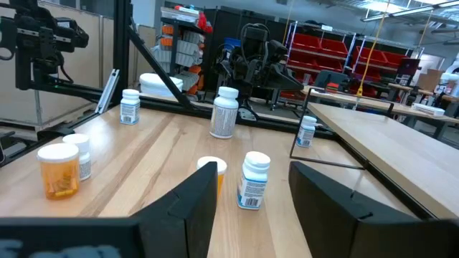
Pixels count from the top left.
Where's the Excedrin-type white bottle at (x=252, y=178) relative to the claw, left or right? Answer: Right.
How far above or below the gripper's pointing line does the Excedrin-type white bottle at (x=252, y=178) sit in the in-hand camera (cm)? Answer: Down by 13.5 centimeters.
